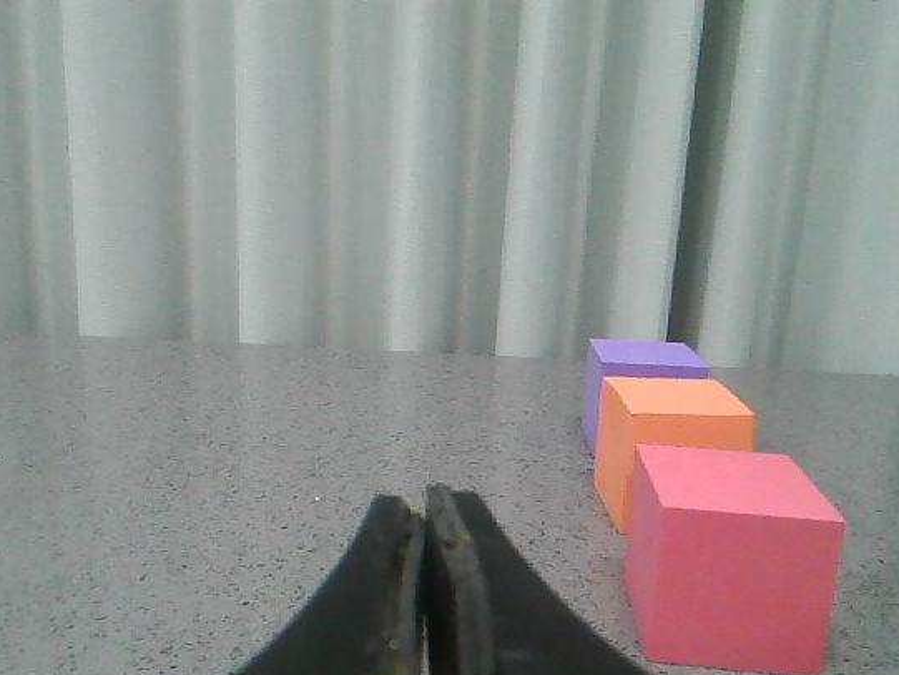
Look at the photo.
(1) Is the red-pink cube at x=736, y=536 over 56 mm across?
Solution: Yes
(2) Along the camera's depth axis, is the purple cube at x=610, y=356 farther or closer than the red-pink cube at x=736, y=536?
Solution: Farther
(3) To drag the purple cube at x=610, y=356 across to the red-pink cube at x=736, y=536, does it go up or down in the image?
Solution: Down
(4) To head to the red-pink cube at x=736, y=536, should the orange cube at x=670, y=411 move down or up in the image?
Solution: Down
